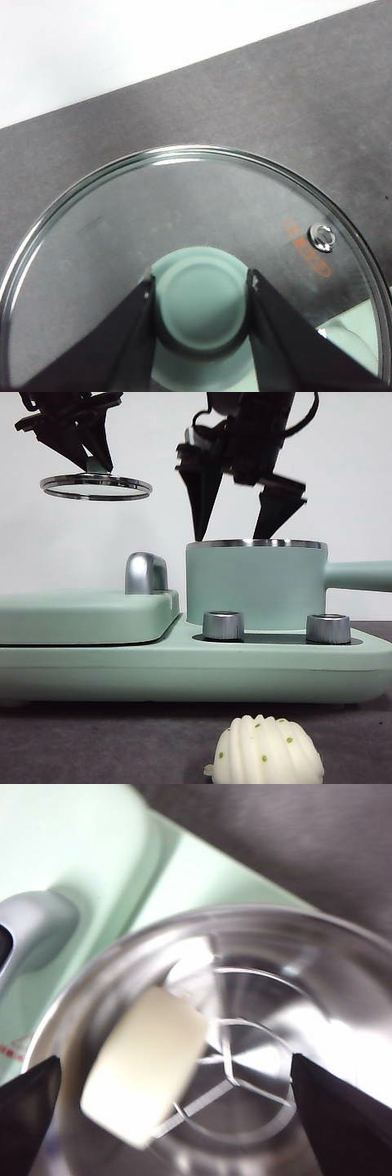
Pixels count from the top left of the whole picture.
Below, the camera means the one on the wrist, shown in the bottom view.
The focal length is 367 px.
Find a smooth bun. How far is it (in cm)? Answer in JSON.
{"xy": [142, 1066], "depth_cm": 13.4}
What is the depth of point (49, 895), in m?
0.160
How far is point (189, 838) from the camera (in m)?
0.195
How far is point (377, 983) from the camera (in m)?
0.129
